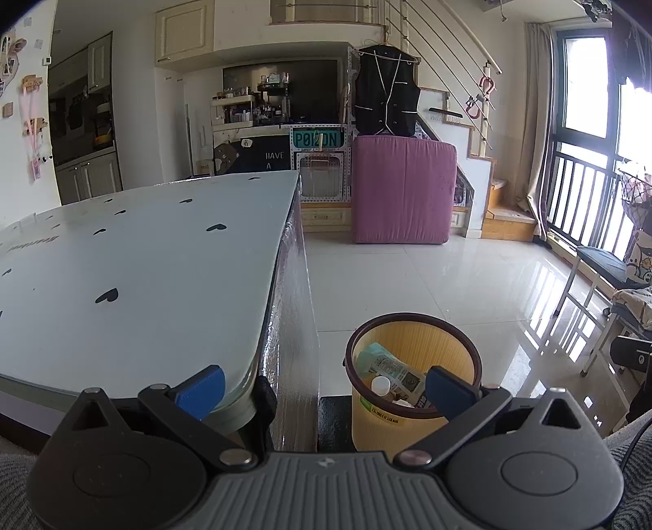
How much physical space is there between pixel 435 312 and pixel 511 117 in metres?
2.31

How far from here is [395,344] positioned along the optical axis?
2.109 feet

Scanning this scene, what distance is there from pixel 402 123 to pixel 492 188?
3.617ft

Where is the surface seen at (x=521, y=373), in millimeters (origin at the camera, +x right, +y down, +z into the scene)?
(864, 339, 1117)

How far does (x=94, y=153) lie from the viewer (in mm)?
1827

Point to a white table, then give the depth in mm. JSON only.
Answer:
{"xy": [134, 270], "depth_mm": 279}

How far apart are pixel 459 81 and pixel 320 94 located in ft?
3.72

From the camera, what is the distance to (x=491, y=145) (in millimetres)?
2370

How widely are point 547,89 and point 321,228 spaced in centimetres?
255.9

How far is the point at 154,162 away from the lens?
1947 mm

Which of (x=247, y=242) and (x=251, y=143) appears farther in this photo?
(x=251, y=143)

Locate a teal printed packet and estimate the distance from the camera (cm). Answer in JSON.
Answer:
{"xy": [387, 365], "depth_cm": 56.2}

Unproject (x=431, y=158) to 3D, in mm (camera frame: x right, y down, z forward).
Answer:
(725, -957, 1865)

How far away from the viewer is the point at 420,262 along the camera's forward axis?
1.96 metres

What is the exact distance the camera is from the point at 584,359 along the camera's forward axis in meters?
1.14

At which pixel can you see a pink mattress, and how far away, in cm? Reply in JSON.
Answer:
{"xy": [401, 190], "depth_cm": 196.2}

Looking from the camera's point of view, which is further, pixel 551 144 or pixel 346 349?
pixel 551 144

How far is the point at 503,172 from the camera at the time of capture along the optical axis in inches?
98.35

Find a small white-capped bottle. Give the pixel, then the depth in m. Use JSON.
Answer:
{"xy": [380, 383], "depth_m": 0.520}

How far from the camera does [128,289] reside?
24.6 cm

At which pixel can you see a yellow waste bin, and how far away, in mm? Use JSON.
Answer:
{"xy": [423, 346], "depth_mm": 632}
